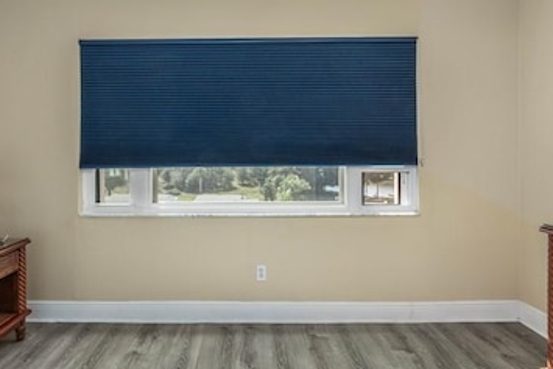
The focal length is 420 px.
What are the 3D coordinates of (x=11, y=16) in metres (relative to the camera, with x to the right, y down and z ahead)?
(-1.97, -1.25, 2.88)

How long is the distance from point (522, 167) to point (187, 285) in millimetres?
2596

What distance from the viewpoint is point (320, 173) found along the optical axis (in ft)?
10.6

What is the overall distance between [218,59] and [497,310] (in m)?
2.74

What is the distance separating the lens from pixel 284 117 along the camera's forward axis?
3002 mm

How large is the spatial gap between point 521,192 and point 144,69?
9.51 ft

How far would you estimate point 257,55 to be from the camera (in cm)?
295

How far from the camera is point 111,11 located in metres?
2.93

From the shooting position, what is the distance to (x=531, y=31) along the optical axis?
9.71ft

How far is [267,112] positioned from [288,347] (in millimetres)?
1586

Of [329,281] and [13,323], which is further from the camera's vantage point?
[329,281]

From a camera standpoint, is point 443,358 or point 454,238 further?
point 454,238

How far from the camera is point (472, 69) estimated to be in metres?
3.09

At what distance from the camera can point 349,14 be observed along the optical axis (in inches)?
118

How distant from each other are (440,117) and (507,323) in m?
1.56

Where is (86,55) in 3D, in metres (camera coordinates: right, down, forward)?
(-1.39, -0.95, 2.90)

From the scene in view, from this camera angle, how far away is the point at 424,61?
10.1 feet

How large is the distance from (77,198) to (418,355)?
255 cm

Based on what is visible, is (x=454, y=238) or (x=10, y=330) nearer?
(x=10, y=330)

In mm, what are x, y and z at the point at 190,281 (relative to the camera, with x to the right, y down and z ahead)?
(-644, 701, 3120)

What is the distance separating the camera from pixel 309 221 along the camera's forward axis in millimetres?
3133
